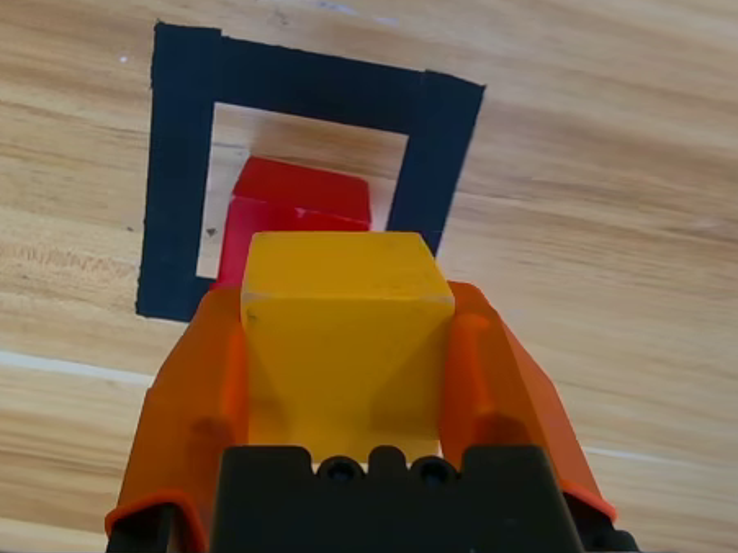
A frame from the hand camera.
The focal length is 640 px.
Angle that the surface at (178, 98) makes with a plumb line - 90 deg
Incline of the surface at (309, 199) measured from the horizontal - 89 deg
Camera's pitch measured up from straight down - 27 deg
